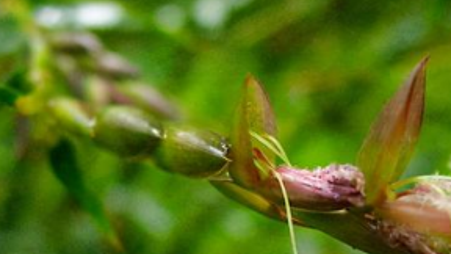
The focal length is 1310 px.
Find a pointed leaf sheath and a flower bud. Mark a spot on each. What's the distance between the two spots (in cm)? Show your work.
Pointed leaf sheath: pixel (393, 135), depth: about 9.8 cm
Flower bud: pixel (191, 152), depth: about 10.6 cm
Offset in the image plane: about 1.6 cm
Depth offset = 10.6 - 9.8 = 0.8 cm
Straight-line distance = sqrt(offset in the image plane^2 + depth offset^2) = sqrt(1.6^2 + 0.8^2) = 1.8 cm
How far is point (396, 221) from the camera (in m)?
0.100
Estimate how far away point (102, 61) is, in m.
0.144
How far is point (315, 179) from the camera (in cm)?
10.0
